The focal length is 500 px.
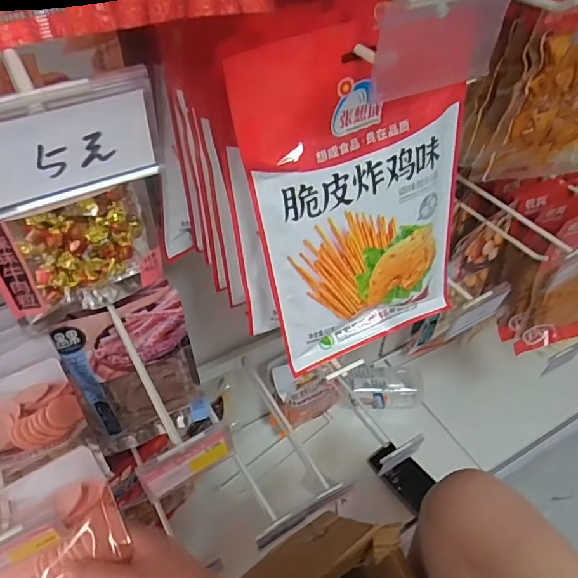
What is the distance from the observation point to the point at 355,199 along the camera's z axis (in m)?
0.36

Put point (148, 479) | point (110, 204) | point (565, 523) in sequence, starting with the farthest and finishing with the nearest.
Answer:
point (565, 523) > point (110, 204) > point (148, 479)

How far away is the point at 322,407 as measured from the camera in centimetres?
106.4

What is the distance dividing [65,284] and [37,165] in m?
0.29

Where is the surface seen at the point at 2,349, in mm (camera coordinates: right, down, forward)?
(-299, 63, 521)

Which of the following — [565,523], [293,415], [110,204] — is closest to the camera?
[110,204]

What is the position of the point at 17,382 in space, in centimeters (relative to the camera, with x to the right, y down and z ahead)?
(-27.6, 9.6, 50.7)

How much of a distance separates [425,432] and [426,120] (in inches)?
39.16

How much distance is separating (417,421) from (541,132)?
32.50 inches

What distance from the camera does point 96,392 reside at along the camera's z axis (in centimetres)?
62.9

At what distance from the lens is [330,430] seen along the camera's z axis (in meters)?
1.15

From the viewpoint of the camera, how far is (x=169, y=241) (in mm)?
527

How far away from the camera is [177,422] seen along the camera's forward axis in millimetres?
750

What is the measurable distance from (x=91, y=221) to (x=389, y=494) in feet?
2.88

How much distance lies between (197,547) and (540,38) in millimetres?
1028

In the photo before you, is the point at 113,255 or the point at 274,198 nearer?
the point at 274,198

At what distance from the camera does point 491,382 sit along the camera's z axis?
1.29 m

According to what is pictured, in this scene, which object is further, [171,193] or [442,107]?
[171,193]

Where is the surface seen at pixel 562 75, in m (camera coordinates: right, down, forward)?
(0.269, -0.209, 0.502)

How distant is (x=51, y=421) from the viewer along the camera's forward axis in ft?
1.81

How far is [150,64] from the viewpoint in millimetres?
410

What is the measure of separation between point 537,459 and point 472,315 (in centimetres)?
95.5

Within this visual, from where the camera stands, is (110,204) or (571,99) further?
(571,99)
